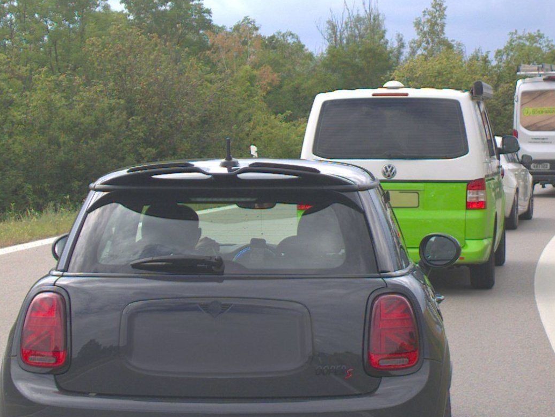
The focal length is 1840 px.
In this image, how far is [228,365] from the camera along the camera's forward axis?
6501 millimetres

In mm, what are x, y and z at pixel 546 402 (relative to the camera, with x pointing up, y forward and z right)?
(-1098, 10608, 1539)

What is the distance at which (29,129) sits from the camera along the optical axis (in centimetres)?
4224

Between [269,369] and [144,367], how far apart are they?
0.49m

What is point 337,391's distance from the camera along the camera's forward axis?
651cm

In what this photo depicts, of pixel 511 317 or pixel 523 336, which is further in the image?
pixel 511 317

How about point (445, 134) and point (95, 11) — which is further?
point (95, 11)

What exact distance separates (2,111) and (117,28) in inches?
594

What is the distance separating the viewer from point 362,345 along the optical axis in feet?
21.2

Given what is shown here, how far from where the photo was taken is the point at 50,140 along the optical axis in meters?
42.9

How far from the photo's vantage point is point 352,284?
21.5 feet

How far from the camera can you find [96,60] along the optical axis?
55592mm

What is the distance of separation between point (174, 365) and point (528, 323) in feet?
28.7

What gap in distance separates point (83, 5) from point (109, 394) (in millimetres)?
51260

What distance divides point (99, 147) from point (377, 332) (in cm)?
3673

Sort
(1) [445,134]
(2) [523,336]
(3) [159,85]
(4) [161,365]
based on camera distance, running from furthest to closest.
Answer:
(3) [159,85]
(1) [445,134]
(2) [523,336]
(4) [161,365]

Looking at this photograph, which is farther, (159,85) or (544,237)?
(159,85)

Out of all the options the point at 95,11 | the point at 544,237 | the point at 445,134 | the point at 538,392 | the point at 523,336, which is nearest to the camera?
the point at 538,392

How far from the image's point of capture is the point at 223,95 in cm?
5087

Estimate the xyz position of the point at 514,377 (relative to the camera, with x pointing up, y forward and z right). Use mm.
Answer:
(-1064, 11711, 1497)

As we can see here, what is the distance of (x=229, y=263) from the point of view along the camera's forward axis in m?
8.24

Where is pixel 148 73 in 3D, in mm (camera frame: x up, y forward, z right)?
(3481, 47809, -3358)

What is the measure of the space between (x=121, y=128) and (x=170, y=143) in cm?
362
